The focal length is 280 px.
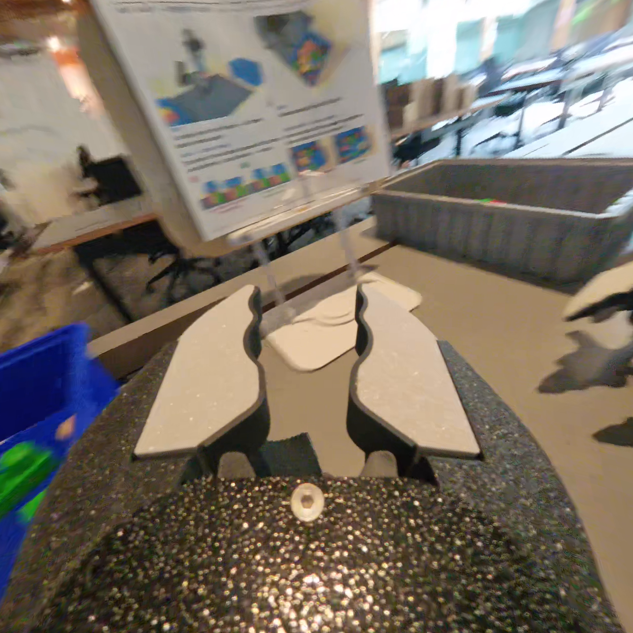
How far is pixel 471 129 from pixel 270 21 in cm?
588.8

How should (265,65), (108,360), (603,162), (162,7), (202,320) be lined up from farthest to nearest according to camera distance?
(603,162)
(108,360)
(265,65)
(162,7)
(202,320)

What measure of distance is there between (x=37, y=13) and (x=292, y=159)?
7.049 metres

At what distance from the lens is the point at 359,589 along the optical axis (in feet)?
0.133

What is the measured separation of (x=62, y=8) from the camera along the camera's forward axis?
13.399 ft

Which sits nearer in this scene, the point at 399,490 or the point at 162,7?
the point at 399,490

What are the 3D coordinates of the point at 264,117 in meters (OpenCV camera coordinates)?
(-0.062, -0.235, 0.325)

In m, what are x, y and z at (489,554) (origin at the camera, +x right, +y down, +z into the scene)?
(0.027, 0.037, 0.045)

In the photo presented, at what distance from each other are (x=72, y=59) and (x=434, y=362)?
777.3cm

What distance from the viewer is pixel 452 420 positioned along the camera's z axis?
0.071 meters

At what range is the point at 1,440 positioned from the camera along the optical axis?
13.80 inches

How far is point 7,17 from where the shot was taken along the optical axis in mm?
3951

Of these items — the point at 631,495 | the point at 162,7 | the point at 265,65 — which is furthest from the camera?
the point at 265,65

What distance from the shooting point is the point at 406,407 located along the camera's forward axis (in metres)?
0.074

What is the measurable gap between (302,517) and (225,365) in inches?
1.96

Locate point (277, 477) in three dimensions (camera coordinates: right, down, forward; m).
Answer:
(-0.008, 0.030, 0.053)

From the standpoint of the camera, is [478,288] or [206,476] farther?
[478,288]

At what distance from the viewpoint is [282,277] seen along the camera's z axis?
57.6cm

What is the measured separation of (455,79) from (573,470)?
3.103 meters

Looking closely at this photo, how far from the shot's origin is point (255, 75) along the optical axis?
0.306 metres

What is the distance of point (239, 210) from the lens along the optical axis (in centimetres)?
34.2

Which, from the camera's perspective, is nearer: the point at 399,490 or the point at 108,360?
the point at 399,490
